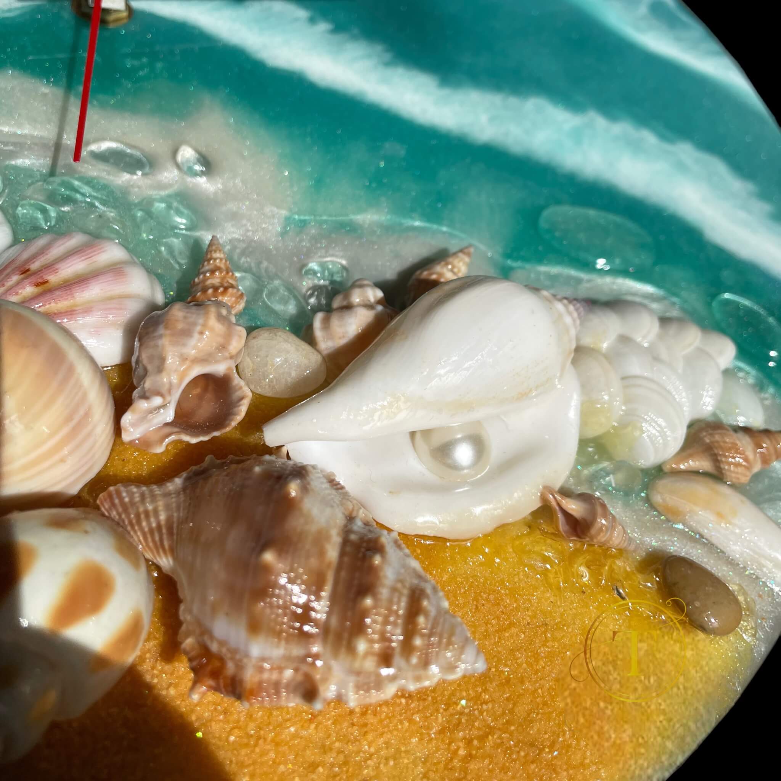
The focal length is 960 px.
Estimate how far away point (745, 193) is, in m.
0.196
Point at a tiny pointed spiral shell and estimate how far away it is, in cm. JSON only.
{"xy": [586, 519], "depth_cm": 16.8}
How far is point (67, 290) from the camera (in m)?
0.160
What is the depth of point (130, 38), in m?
0.182
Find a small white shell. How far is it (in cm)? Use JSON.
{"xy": [439, 365], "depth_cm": 15.9}
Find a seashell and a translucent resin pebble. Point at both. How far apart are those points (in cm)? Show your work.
Seashell: at (291, 587), depth ≈ 14.0 cm
Translucent resin pebble: at (280, 364), depth ≈ 16.8 cm
Gap in the image plane ≈ 3.4 cm
Depth gap = 16.8 - 14.0 = 2.8 cm
Total distance = sqrt(gap in the image plane^2 + depth gap^2) = sqrt(3.4^2 + 2.8^2) = 4.4 cm
